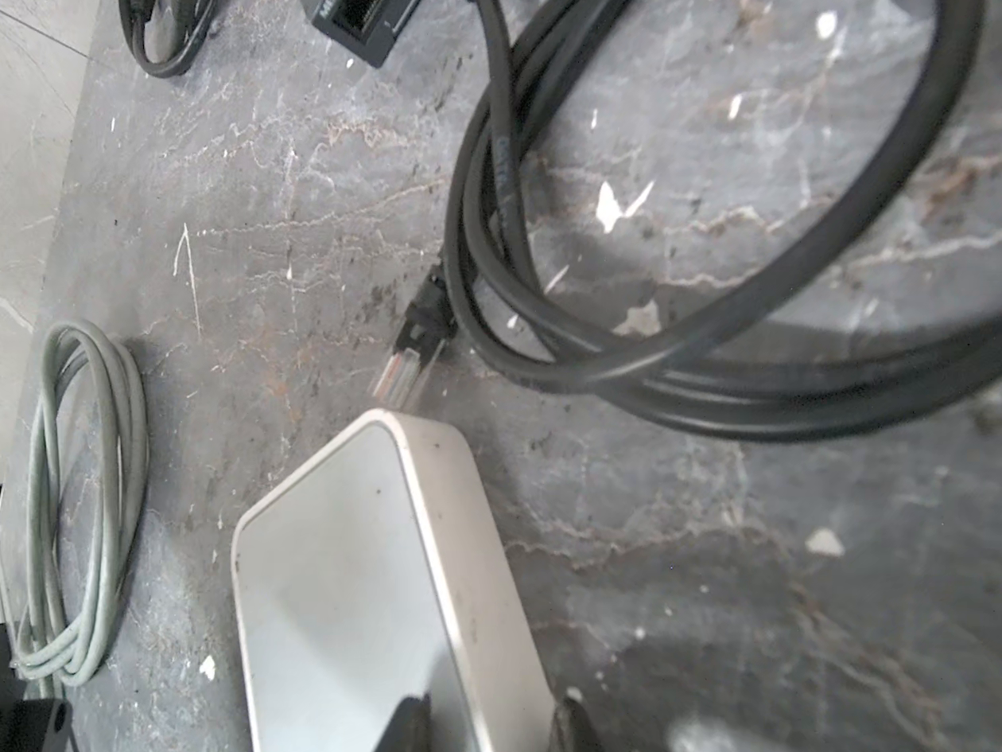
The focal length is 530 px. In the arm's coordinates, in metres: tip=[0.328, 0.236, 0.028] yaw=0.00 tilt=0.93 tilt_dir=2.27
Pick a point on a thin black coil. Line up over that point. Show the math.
Thin black coil: pixel (166, 68)
Where the gripper would land: (484, 723)
Error right in the image ≈ -0.224 m
Error up in the image ≈ 0.259 m
Image right, in the arm's axes = (cos(yaw), sin(yaw)) = (cos(0.00), sin(0.00)) = (1.000, 0.000)
Image up, in the arm's axes = (-sin(yaw), cos(yaw)) = (0.000, 1.000)
Move = error right · image right + error up · image up = -0.224 · (1.000, 0.000) + 0.259 · (0.000, 1.000) = (-0.224, 0.259) m
Goal = tip + move = (0.328, 0.236) + (-0.224, 0.259) = (0.104, 0.495) m
Length of the move = √((-0.224)² + 0.259²) = 0.342 m
Lined up before the move (within 0.02 m)? 0.342 ≥ 0.02, so no
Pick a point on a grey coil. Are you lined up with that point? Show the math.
Grey coil: pixel (133, 451)
Where the gripper would land: (484, 723)
Error right in the image ≈ -0.239 m
Error up in the image ≈ 0.067 m
Image right, in the arm's axes = (cos(yaw), sin(yaw)) = (cos(0.00), sin(0.00)) = (1.000, 0.000)
Image up, in the arm's axes = (-sin(yaw), cos(yaw)) = (0.000, 1.000)
Move = error right · image right + error up · image up = -0.239 · (1.000, 0.000) + 0.067 · (0.000, 1.000) = (-0.239, 0.067) m
Goal = tip + move = (0.328, 0.236) + (-0.239, 0.067) = (0.089, 0.303) m
Length of the move = √((-0.239)² + 0.067²) = 0.248 m
Lined up (within 0.02 m)? 0.248 ≥ 0.02, so no
